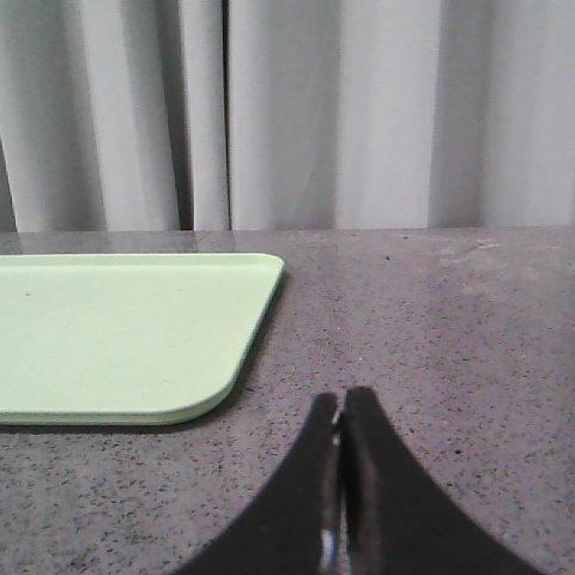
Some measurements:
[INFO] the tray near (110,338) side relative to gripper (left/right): left
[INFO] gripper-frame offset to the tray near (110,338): left 161 mm; down 112 mm; forward 263 mm
